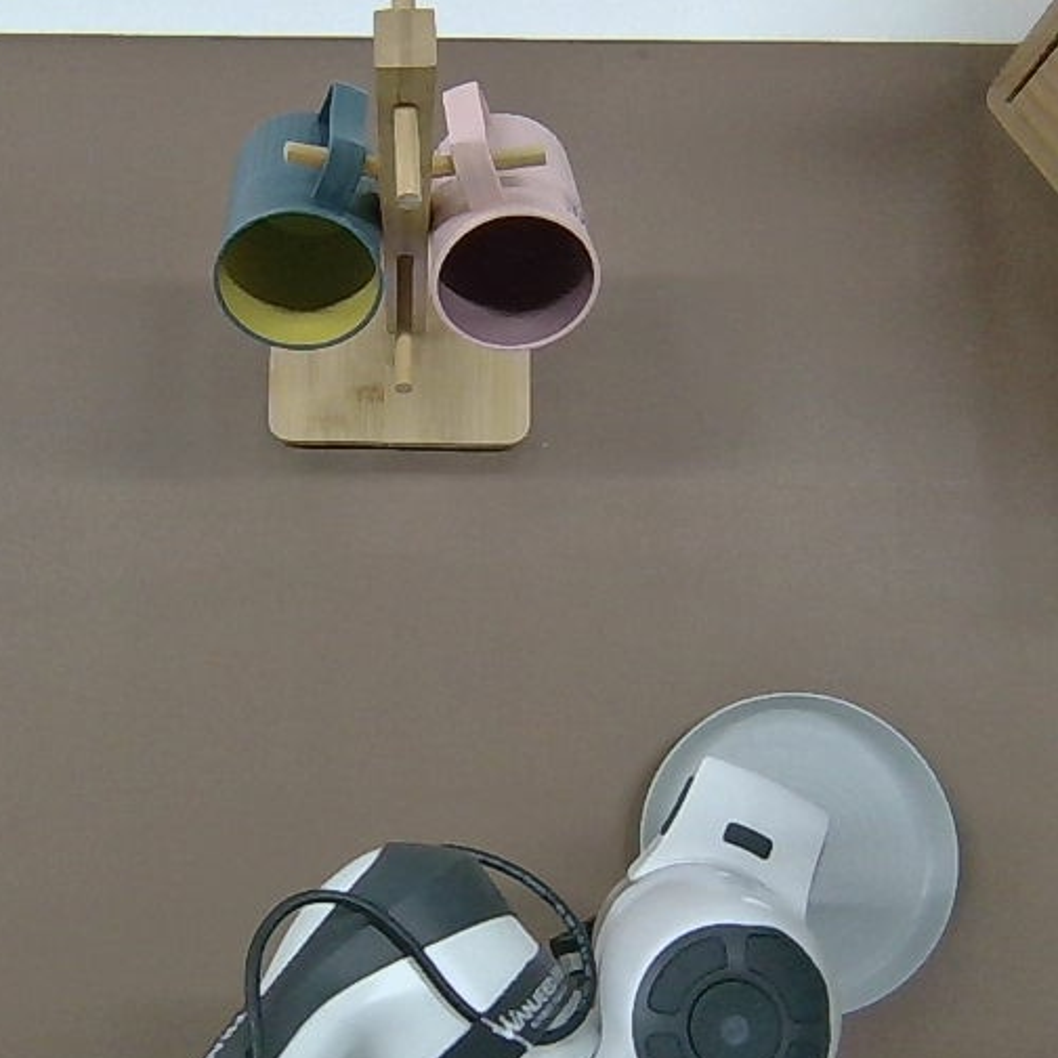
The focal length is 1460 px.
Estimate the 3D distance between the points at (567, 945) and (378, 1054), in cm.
24.7
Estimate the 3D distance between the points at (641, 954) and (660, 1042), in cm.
3.2
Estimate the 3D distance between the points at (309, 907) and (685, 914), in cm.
14.6
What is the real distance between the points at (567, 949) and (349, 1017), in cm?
26.3
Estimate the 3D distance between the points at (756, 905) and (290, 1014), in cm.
16.9
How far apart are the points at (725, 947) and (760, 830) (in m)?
0.150
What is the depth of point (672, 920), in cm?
51.2
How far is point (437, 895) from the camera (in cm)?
54.4
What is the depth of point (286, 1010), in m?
0.507
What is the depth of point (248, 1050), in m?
0.490
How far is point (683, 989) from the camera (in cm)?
49.1
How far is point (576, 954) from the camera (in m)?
0.753
